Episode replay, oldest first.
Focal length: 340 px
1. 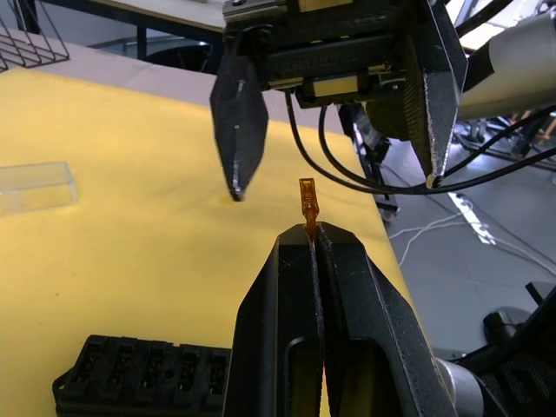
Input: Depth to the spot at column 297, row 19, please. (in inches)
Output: 4.9
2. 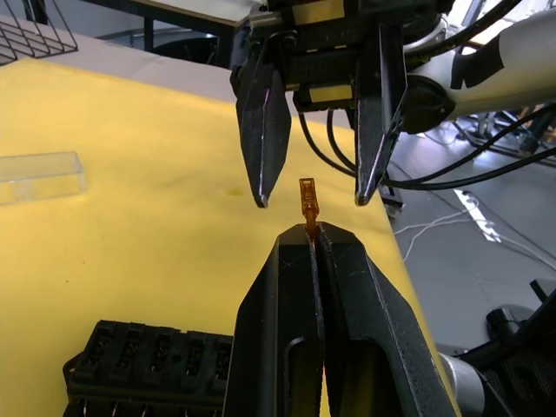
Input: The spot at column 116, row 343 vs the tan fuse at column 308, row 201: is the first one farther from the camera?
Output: Yep.
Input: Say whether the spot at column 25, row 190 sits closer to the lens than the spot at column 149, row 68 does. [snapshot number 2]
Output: Yep.
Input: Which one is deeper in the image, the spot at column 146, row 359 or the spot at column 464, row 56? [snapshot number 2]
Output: spot at column 464, row 56
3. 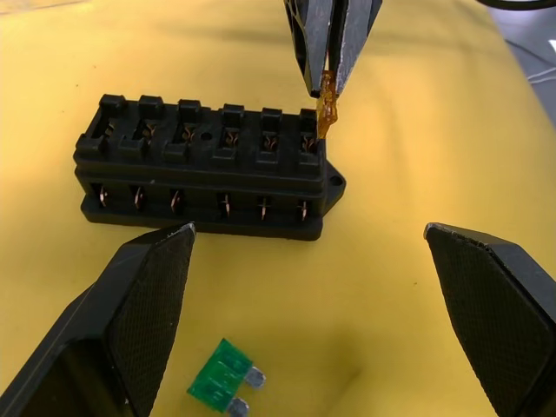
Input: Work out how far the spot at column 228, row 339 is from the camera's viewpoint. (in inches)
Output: 4.8
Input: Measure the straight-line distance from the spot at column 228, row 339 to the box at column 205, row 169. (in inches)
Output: 2.4
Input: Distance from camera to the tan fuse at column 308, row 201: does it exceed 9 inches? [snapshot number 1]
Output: Nope.
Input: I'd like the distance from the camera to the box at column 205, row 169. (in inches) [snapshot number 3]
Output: 5.0
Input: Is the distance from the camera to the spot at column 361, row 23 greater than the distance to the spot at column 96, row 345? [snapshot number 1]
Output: Nope.
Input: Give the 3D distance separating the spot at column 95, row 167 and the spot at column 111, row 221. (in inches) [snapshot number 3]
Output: 1.0
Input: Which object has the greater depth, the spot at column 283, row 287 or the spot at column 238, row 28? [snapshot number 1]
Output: spot at column 238, row 28
